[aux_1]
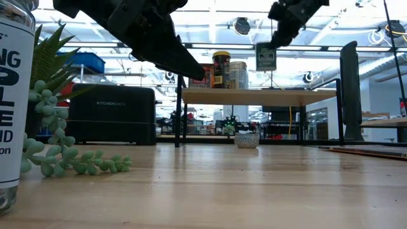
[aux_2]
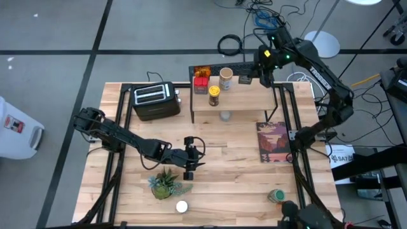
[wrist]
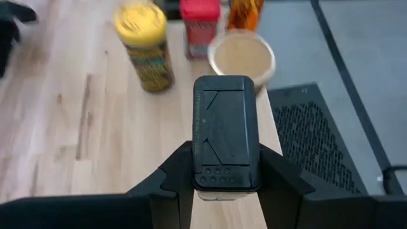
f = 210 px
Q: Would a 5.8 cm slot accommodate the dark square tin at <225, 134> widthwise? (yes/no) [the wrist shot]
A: Yes
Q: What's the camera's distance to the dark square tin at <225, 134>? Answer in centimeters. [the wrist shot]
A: 9.2 cm
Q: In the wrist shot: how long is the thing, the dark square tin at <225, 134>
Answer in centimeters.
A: 5.5 cm
